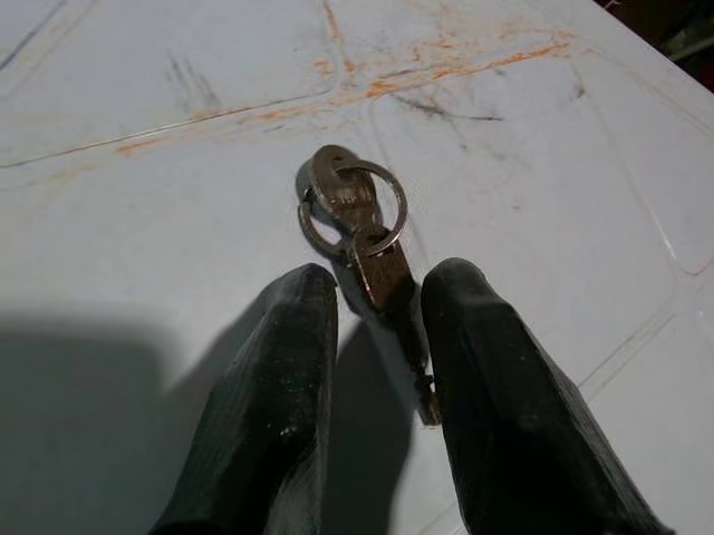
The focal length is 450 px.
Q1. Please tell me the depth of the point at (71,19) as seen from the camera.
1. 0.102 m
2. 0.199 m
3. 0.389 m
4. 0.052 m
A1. 1. 0.102 m

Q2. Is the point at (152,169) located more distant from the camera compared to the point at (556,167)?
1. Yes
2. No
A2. 2. No

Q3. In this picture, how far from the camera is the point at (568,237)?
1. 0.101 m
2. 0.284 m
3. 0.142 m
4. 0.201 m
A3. 3. 0.142 m

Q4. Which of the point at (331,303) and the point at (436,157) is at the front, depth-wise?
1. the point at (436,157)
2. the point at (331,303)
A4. 2. the point at (331,303)

